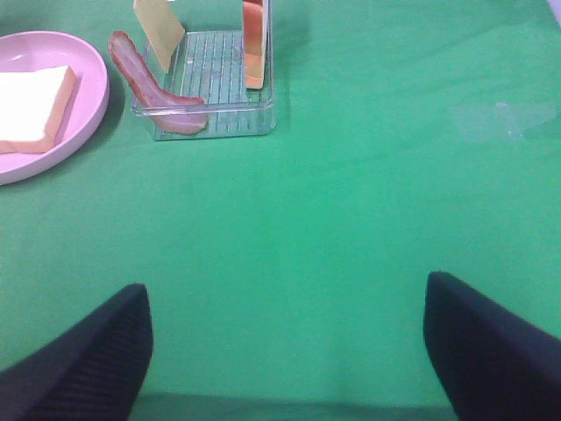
Which half of the photo, right or left, would you crop off to get rid of the bacon strip at (129, 61)? Answer: Left
Measuring the yellow cheese slice at (164, 31)'s sideways offset from the gripper along the camera's left-to-right axis, is it positive or negative? Answer: Negative
